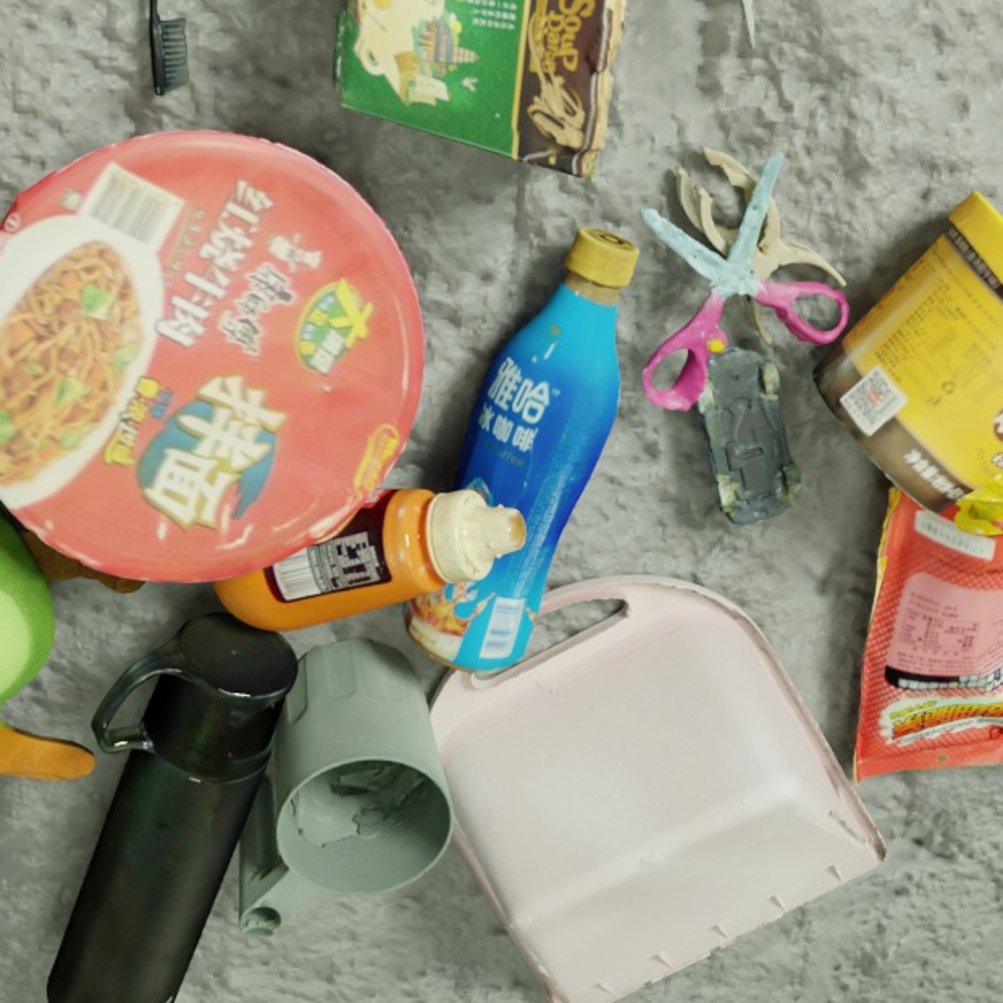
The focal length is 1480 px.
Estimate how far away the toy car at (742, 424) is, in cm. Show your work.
Endpoints: (730, 347), (765, 519)
Physical span ≈ 8.7 cm
Apparent span = √((765 - 730)² + (519 - 347)²) = 176 px
Distance from the camera = focal length × physical span / apparent span = 1480 × 8.7 / 176 = 73.2 cm
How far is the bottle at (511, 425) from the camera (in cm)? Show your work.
Endpoints: (616, 234), (449, 667)
Physical span ≈ 21.9 cm
Apparent span = √((616 - 449)² + (667 - 234)²) = 464 px
Distance from the camera = focal length × physical span / apparent span = 1480 × 21.9 / 464 = 69.9 cm
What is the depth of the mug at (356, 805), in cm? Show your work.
Endpoints: (346, 639), (346, 894)
Physical span ≈ 12.7 cm
Apparent span = 894 - 639 = 255 px
Distance from the camera = focal length × physical span / apparent span = 1480 × 12.7 / 255 = 73.7 cm
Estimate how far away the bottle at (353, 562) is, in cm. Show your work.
Endpoints: (219, 598), (520, 513)
Physical span ≈ 14.3 cm
Apparent span = √((520 - 219)² + (598 - 513)²) = 313 px
Distance from the camera = focal length × physical span / apparent span = 1480 × 14.3 / 313 = 67.6 cm
